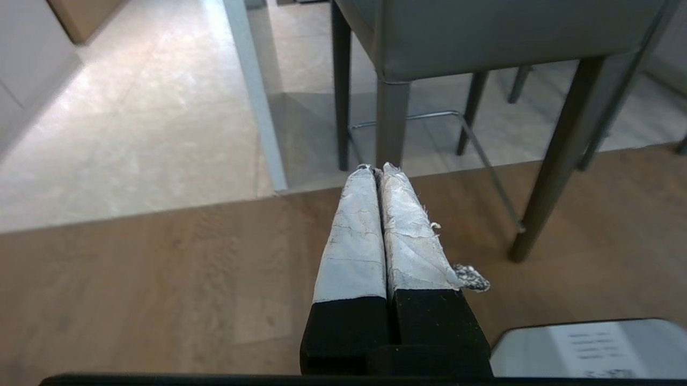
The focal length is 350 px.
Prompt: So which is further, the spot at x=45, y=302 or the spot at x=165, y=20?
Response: the spot at x=165, y=20

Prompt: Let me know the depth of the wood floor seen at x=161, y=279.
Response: 34.6 inches

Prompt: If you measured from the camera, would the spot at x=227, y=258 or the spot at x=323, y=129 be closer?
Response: the spot at x=227, y=258

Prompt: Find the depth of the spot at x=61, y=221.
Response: 40.5 inches

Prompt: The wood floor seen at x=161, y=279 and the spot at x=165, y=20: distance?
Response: 80.0 inches

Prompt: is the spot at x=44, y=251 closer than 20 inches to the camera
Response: no

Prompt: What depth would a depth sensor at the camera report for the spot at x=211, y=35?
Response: 78.9 inches

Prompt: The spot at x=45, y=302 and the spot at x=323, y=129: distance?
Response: 37.5 inches

